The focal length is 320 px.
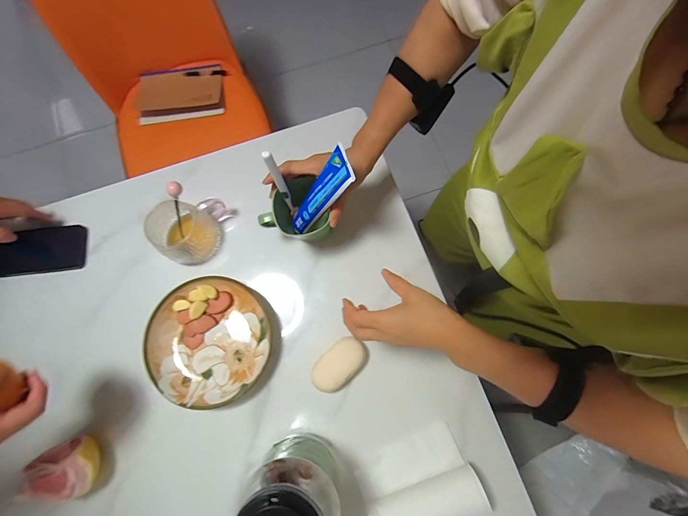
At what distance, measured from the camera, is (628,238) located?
0.660 feet

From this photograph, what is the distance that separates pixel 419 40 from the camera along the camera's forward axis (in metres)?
0.388

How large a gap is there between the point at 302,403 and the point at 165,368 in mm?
223

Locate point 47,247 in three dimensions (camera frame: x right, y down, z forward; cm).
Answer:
(-52.0, -1.8, 56.7)

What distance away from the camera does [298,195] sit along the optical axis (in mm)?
558

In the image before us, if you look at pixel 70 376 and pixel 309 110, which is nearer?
pixel 70 376

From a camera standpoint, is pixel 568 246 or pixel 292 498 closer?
pixel 568 246

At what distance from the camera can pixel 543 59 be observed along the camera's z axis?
0.222 m

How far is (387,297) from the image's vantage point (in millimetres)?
545

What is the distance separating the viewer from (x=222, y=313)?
537mm

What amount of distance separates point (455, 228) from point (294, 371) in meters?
0.414

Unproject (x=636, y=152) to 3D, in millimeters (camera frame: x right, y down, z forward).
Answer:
(160, -58, 177)

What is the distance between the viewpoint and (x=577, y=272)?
9.59 inches

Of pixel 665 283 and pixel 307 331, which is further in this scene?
pixel 307 331

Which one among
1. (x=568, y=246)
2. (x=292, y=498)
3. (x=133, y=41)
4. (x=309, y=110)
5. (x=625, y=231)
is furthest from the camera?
(x=309, y=110)

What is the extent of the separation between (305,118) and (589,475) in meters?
1.660

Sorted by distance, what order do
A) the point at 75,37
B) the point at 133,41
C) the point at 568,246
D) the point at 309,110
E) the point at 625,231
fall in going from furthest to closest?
the point at 309,110, the point at 133,41, the point at 75,37, the point at 568,246, the point at 625,231

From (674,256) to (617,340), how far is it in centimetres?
7.4

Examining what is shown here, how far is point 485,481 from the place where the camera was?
0.475 meters

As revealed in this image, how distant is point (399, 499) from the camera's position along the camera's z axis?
18.01 inches

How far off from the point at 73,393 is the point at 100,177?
154.4cm

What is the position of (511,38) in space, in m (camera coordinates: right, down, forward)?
(0.127, -0.167, 0.247)

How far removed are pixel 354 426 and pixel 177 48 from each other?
1.621m
